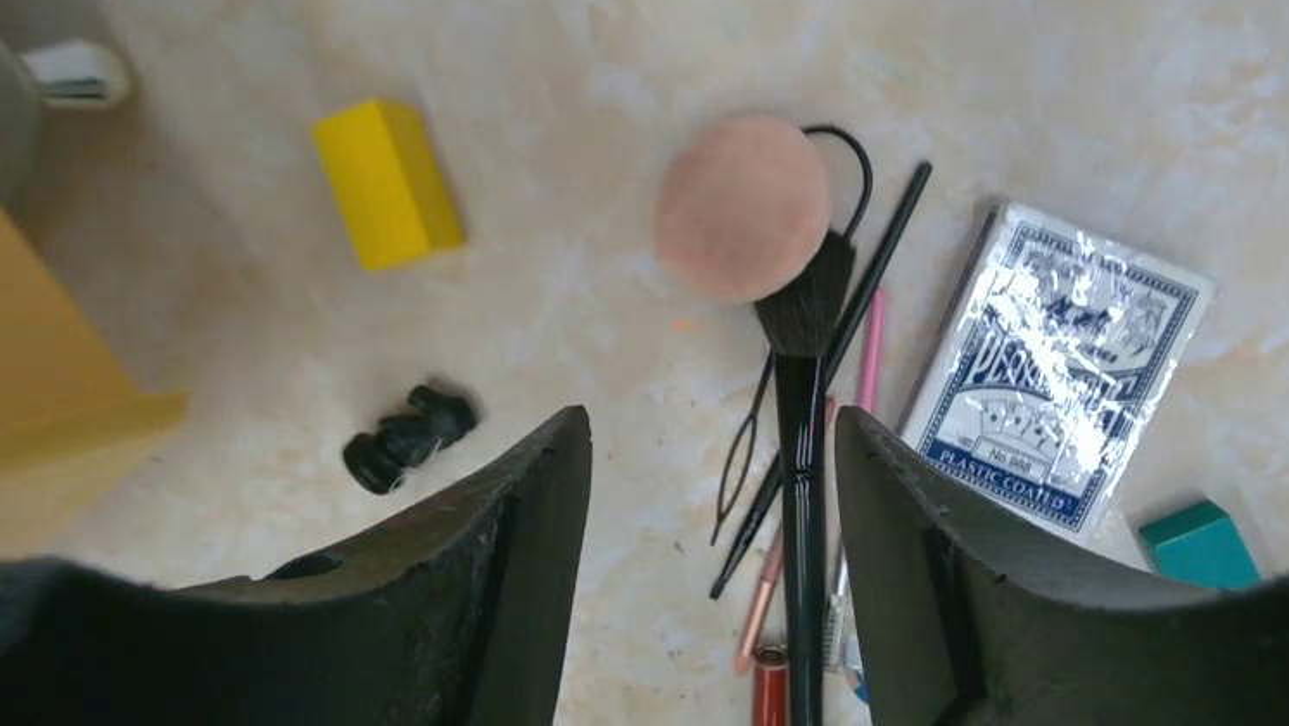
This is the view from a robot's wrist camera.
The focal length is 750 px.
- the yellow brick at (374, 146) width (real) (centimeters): 3.2
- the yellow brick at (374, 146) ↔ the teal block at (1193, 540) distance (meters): 0.284
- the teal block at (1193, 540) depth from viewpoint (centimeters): 23.0
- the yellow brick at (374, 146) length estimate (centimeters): 5.1
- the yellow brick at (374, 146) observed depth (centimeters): 23.3
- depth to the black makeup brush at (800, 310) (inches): 9.0
